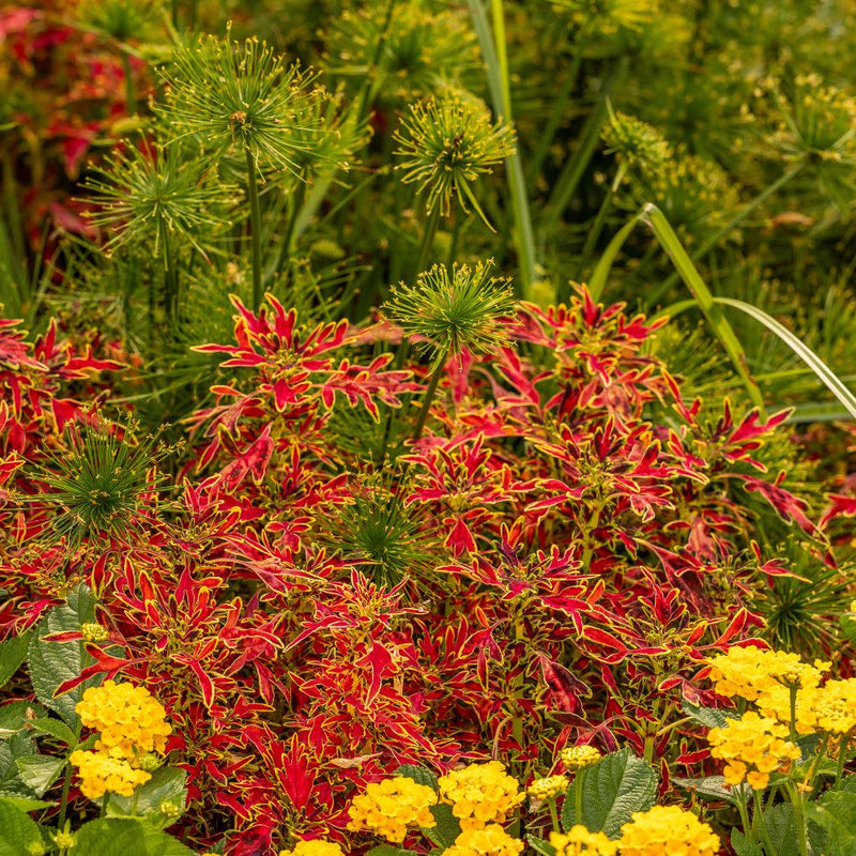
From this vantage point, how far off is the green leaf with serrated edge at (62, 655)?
70 cm
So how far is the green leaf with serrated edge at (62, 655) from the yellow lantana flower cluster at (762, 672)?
29 cm
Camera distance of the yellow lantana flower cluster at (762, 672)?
62 cm
